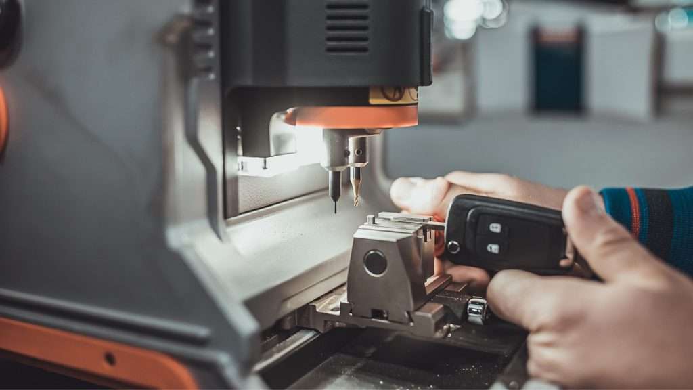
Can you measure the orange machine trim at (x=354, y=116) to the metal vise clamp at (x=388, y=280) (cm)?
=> Around 8.6 cm, point to point.
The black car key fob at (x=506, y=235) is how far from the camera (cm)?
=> 54.5 cm, roughly.
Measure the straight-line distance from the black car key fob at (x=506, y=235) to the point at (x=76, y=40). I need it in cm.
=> ~24.0 cm
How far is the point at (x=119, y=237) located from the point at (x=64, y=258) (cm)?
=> I'd say 4.0 cm.
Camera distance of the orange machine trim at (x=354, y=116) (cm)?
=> The orange machine trim at (x=354, y=116) sits about 53.5 cm away.
